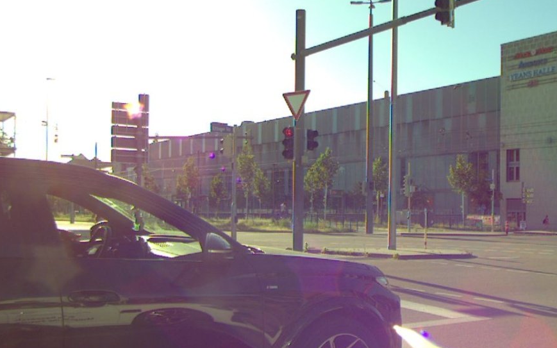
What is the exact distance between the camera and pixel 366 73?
135ft

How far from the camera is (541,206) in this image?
69793 millimetres

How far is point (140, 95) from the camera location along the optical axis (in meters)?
33.3

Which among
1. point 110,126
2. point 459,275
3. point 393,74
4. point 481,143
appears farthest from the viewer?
point 481,143

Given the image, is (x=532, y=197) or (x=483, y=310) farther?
(x=532, y=197)

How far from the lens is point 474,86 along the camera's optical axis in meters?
77.8

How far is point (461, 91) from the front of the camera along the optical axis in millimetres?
79366

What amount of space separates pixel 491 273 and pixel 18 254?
11.3 meters

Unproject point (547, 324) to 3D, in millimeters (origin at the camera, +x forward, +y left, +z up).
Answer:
(7674, -3270, -1768)

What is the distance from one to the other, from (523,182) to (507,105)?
1027cm

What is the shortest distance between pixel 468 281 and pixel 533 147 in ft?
212

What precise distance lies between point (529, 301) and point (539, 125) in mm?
66567

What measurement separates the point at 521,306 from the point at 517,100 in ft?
226

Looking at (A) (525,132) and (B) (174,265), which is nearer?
(B) (174,265)

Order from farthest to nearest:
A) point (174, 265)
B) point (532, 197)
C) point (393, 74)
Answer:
point (532, 197), point (393, 74), point (174, 265)

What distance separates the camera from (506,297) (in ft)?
31.4

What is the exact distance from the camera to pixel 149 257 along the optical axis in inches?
134

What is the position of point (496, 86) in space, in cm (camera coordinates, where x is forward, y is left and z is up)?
(7534, -2564, 983)

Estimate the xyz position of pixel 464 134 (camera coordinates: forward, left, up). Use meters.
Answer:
(78.70, -22.94, 4.57)

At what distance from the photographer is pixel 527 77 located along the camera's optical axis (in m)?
72.0

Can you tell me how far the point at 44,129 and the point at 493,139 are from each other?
52615 millimetres

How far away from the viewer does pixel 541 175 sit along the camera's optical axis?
69966 mm

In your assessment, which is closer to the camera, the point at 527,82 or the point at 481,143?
the point at 527,82
